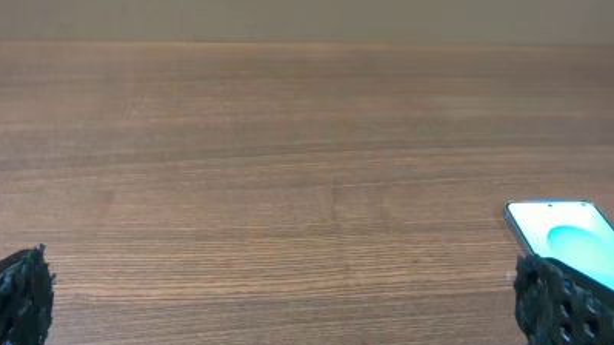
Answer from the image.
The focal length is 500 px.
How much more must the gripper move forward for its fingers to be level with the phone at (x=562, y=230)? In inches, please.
8.1
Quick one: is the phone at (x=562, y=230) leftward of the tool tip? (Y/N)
N.
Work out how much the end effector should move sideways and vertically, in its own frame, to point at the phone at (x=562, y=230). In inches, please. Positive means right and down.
[7.4, 6.4]
